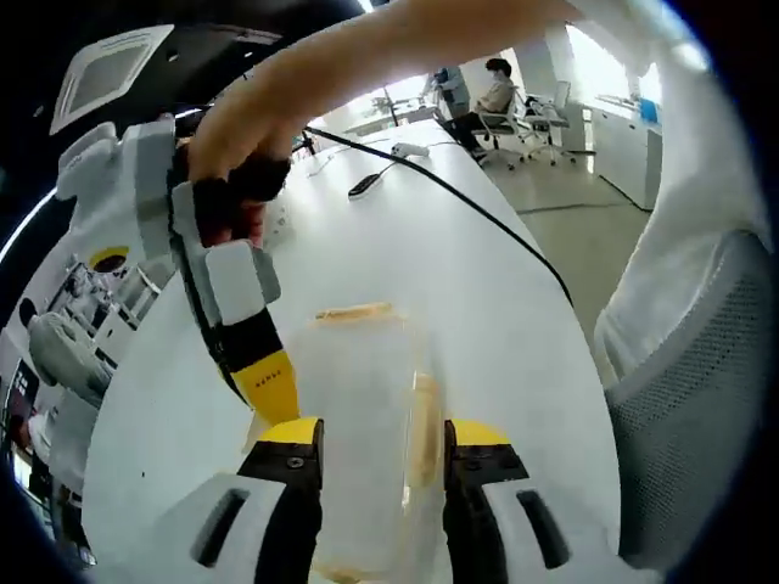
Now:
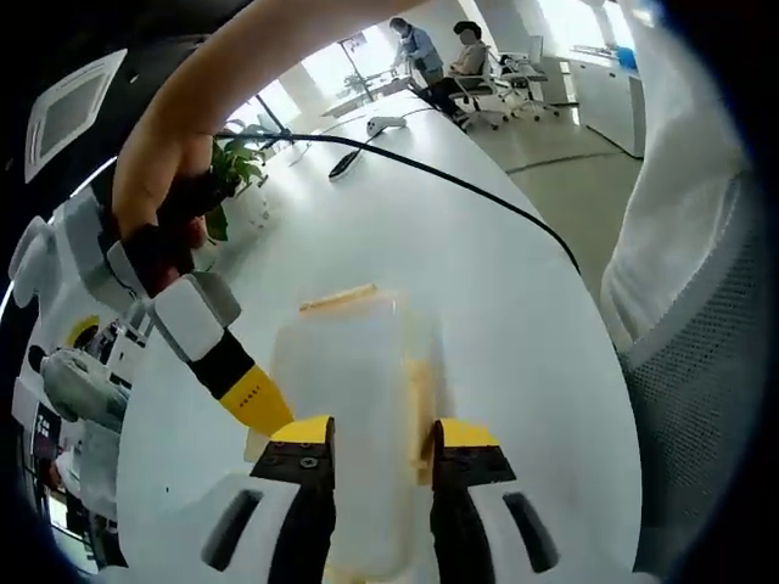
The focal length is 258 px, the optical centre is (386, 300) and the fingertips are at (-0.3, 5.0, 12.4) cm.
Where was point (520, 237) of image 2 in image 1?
[525, 276]
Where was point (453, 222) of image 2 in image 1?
[465, 254]
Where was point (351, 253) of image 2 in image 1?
[365, 271]
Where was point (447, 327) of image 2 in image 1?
[451, 348]
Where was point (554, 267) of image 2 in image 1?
[552, 304]
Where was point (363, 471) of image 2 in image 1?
[358, 476]
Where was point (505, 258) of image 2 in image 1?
[509, 292]
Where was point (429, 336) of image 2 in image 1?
[433, 354]
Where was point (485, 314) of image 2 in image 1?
[486, 340]
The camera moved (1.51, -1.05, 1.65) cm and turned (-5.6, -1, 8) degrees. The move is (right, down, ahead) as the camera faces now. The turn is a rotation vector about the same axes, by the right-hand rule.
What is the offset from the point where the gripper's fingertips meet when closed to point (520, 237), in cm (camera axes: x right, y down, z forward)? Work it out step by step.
Same point in image 1: (525, 276)
Lens distortion: too large to triangulate
Depth by eye ≈ 23.4 cm
Right of the camera ≈ 13.7 cm
Down from the camera ≈ -6.4 cm
Offset = (right, down, depth) - fingertips = (13.7, -6.4, 23.4) - (-0.3, 5.0, 12.4) = (14.0, -11.4, 11.0) cm
Is that point where the fingertips would close? no
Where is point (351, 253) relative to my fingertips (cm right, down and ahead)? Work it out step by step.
Same point in image 1: (365, 271)
Lens distortion: too large to triangulate
Depth by eye ≈ 34.2 cm
Right of the camera ≈ -4.8 cm
Down from the camera ≈ -6.3 cm
Offset = (right, down, depth) - fingertips = (-4.8, -6.3, 34.2) - (-0.3, 5.0, 12.4) = (-4.5, -11.3, 21.8) cm
Is that point where the fingertips would close? no
